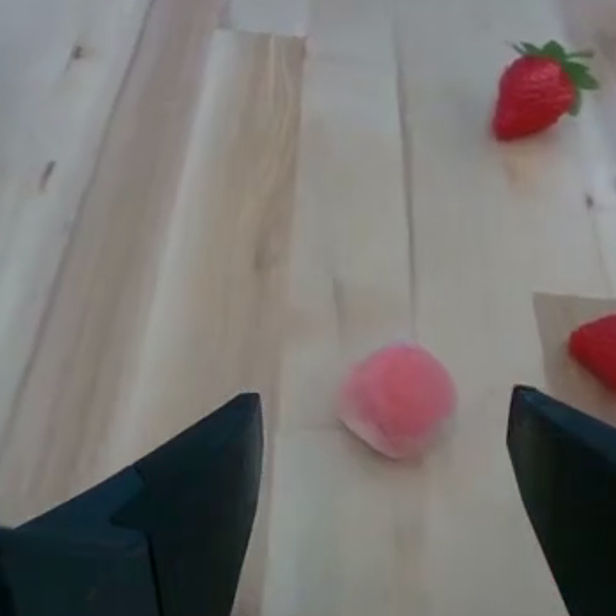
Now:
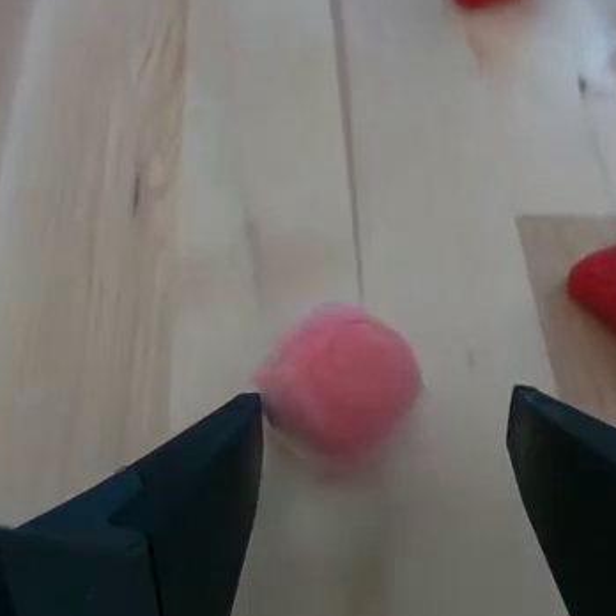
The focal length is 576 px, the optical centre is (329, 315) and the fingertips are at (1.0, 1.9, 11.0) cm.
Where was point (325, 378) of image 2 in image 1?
[387, 390]
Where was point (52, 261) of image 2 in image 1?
[200, 304]
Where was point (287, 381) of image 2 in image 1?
[357, 395]
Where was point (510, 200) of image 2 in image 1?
[527, 280]
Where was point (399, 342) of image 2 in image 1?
[443, 370]
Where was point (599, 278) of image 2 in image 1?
[590, 340]
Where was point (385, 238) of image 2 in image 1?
[434, 300]
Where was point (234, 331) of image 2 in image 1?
[323, 361]
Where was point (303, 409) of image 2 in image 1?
[370, 412]
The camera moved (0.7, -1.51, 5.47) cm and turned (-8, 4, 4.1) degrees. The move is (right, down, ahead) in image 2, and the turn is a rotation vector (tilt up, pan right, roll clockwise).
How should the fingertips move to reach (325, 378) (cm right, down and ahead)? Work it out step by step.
Match in image 1: (387, 390)
Lens distortion: small
With the camera's turn undone = (387, 390) rotated by (8, -4, -4.1) degrees = (349, 306)
Shift in y = 306 - 378 = -72 px
Pixels from centre = 306 - 315 = -9 px
Depth = (focal length * move down - pixels from centre * move ahead) / shift = (576 * (-1.51) - (-9) * 5.47) / (-72) = (-869.76 - (-49.23)) / (-72) = -820.53 / (-72) = 11.4 cm
Right of the camera = (x - centre x) * depth / focal length = (325 - 329) * 11.4 / 576 = -0.1 cm
Down from the camera = (y - centre y) * depth / focal length = (378 - 315) * 11.4 / 576 = 1.2 cm
From the fingertips = (right, down, depth) - fingertips = (-0.1, 1.2, 11.4) - (1.0, 1.9, 11.0) = (-1.1, -0.7, 0.4) cm
If I closed now, would that point be between the fingertips? maybe
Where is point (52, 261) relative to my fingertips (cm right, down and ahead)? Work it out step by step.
Match in image 1: (200, 304)
Lens distortion: small
With the camera's turn undone = (200, 304) rotated by (8, -4, -4.1) degrees = (152, 233)
Shift in x = 152 - 52 = 100 px
Pixels from centre = 152 - 329 = -177 px
Depth = (focal length * move right - pixels from centre * move ahead) / shift = (576 * 0.7 - (-177) * 5.47) / 100 = (403.2 - (-968.19)) / 100 = 1371.39 / 100 = 13.7 cm
Right of the camera = (x - centre x) * depth / focal length = (52 - 329) * 13.7 / 576 = -6.6 cm
Down from the camera = (y - centre y) * depth / focal length = (261 - 315) * 13.7 / 576 = -1.3 cm
From the fingertips = (right, down, depth) - fingertips = (-6.6, -1.3, 13.7) - (1.0, 1.9, 11.0) = (-7.6, -3.2, 2.7) cm
If I closed now, would that point be between the fingertips? no
